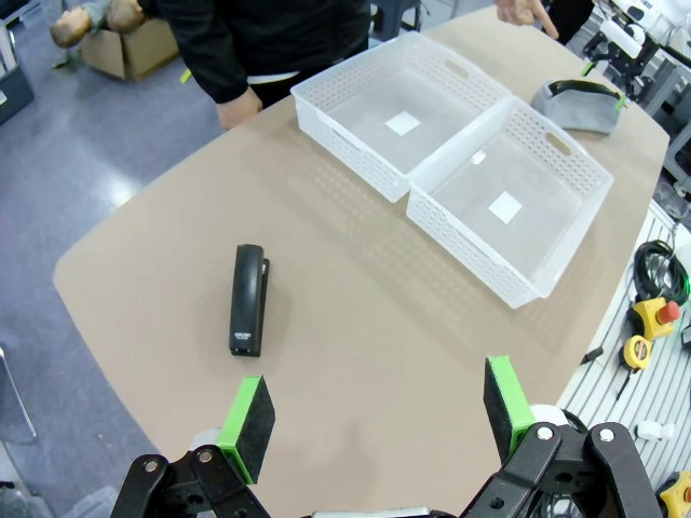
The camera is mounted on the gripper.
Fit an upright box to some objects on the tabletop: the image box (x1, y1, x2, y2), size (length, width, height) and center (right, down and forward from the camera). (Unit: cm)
1. black stapler: [229, 244, 270, 357], [11.3, 3.4, 5.9], [-10.3, 4.9, 41.5] cm
2. white plastic basket: [407, 97, 613, 309], [33.5, 22.3, 7.3], [26.0, -10.8, 52.5] cm

